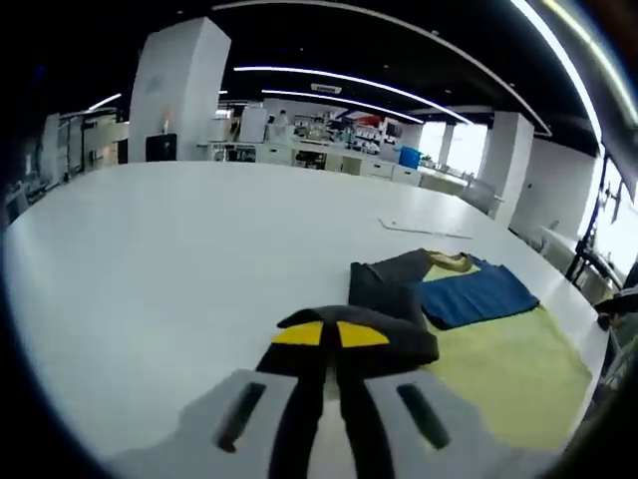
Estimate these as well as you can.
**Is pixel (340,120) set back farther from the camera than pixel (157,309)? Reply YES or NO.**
YES

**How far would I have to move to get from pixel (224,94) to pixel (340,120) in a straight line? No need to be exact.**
In the real scene, pixel (224,94) and pixel (340,120) are separated by 3890 millimeters, point to point.

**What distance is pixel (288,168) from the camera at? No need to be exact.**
Pixel (288,168) is at a depth of 927 millimeters.

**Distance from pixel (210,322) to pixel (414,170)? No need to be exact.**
Pixel (414,170) and pixel (210,322) are 2647 millimeters apart.

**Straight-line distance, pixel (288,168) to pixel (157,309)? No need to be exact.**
As the crow flies, pixel (288,168) to pixel (157,309) is 857 millimeters.

